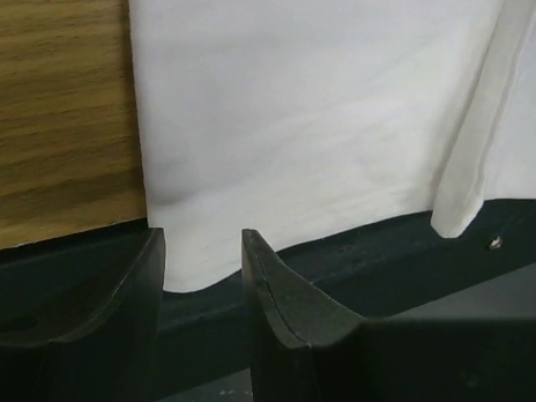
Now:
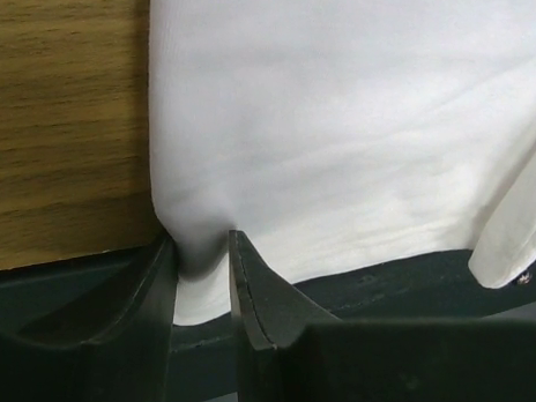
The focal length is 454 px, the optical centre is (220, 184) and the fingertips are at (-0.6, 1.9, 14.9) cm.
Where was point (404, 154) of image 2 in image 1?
[352, 123]
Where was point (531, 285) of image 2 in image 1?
[506, 251]
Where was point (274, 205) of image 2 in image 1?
[247, 173]
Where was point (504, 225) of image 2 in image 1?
[453, 182]
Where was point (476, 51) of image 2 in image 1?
[396, 31]
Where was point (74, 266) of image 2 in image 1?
[87, 239]
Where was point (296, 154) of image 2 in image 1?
[259, 126]
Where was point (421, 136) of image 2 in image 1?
[363, 107]
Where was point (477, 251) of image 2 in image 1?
[436, 209]
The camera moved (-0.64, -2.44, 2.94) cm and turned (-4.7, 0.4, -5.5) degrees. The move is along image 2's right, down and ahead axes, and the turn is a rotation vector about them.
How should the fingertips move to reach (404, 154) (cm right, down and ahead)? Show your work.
Match in image 1: (352, 123)
Lens distortion: small
Without the rotation = (352, 123) rotated by (4.7, -0.4, 5.5) degrees = (357, 98)
Shift in y = 98 - 154 = -56 px
Pixels from centre = 98 - 184 = -86 px
Depth = (focal length · move down - pixels from centre · move ahead) / shift = (454 · (-2.44) - (-86) · 2.94) / (-56) = (-1107.76 - (-252.84)) / (-56) = -854.92 / (-56) = 15.3 cm
Right of the camera = (x - centre x) · depth / focal length = (404 - 220) · 15.3 / 454 = 6.2 cm
Down from the camera = (y - centre y) · depth / focal length = (154 - 184) · 15.3 / 454 = -1.0 cm
Offset = (right, down, depth) - fingertips = (6.2, -1.0, 15.3) - (-0.6, 1.9, 14.9) = (6.8, -2.9, 0.4) cm
If I closed now, would that point be between the fingertips? no
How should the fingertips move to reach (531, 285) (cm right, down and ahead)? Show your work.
Match in image 1: (506, 251)
Lens distortion: small
Without the rotation = (506, 251) rotated by (4.7, -0.4, 5.5) degrees = (493, 240)
Shift in y = 240 - 285 = -45 px
Pixels from centre = 240 - 184 = 56 px
Depth = (focal length · move down - pixels from centre · move ahead) / shift = (454 · (-2.44) - 56 · 2.94) / (-45) = (-1107.76 - 164.64) / (-45) = -1272.4 / (-45) = 28.3 cm
Right of the camera ≈ 19.7 cm
Down from the camera ≈ 6.4 cm
Offset = (right, down, depth) - fingertips = (19.7, 6.4, 28.3) - (-0.6, 1.9, 14.9) = (20.3, 4.5, 13.4) cm
If I closed now, would that point be between the fingertips? no
